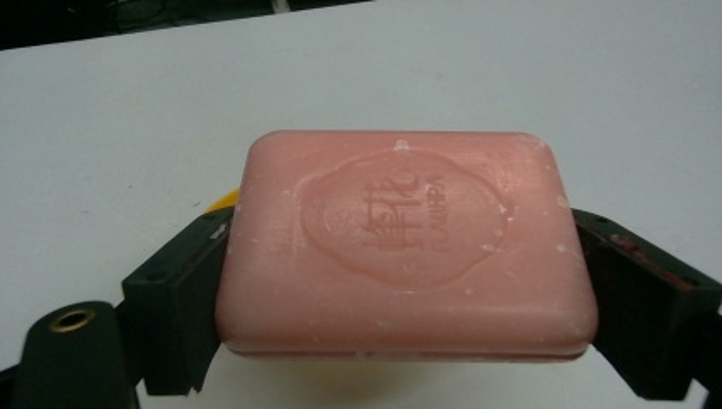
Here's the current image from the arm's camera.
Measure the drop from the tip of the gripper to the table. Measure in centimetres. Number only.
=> 9.0
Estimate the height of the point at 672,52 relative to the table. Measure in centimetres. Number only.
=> 0.0
